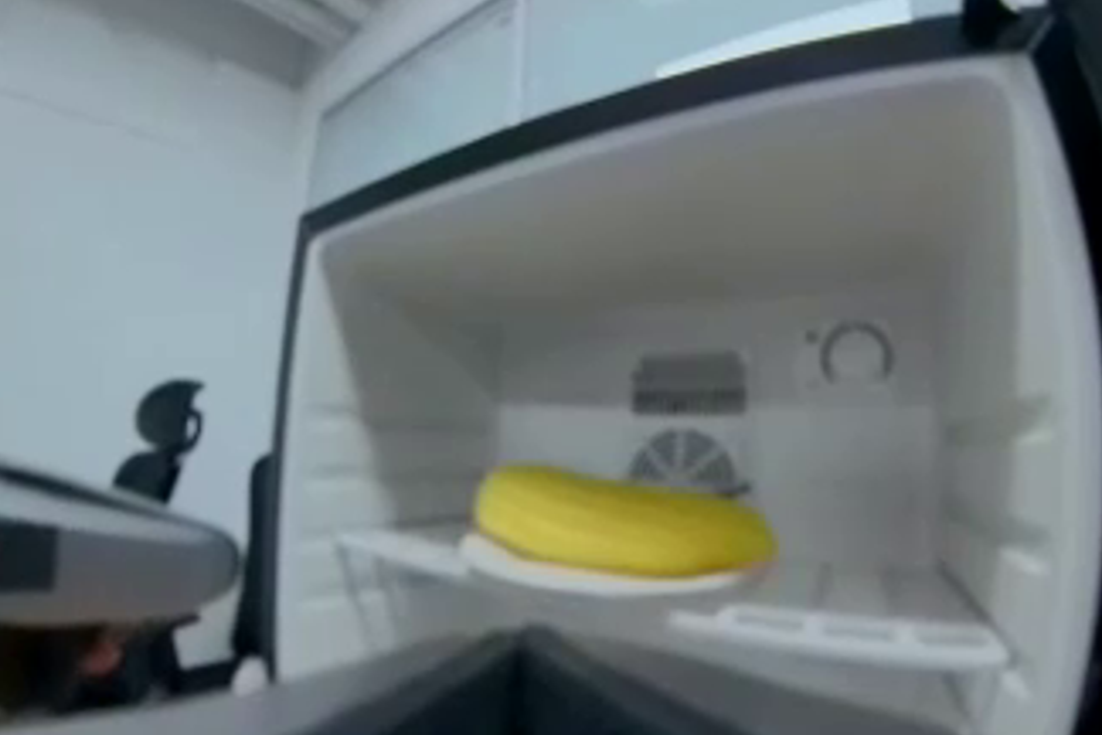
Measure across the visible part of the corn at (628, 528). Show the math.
True size ≈ 14.9 cm
Edge pixels: (476, 503), (775, 553)
Size in pixels = √((775 − 476)² + (553 − 503)²) = 303 px
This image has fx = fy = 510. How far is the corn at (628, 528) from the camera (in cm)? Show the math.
Distance from the camera = focal length × true size / size in pixels = 510 × 14.9 / 303 = 25.1 cm
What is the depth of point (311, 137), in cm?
187.7
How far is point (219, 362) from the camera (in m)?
1.625
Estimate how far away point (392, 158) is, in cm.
147.5
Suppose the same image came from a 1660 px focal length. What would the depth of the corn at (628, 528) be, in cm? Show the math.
Distance from the camera = focal length × true size / size in pixels = 1660 × 14.9 / 303 = 81.6 cm
